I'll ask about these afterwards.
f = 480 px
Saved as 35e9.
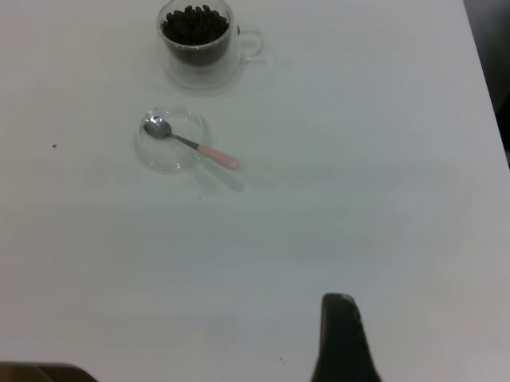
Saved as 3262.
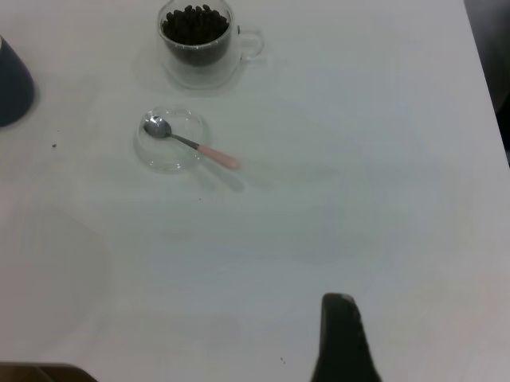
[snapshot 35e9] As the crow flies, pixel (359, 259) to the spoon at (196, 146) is 22 centimeters.
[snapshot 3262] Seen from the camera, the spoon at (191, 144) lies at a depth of 55 centimeters.
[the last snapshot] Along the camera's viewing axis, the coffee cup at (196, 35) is 55 centimeters out.
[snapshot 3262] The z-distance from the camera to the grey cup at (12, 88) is 54 centimeters.
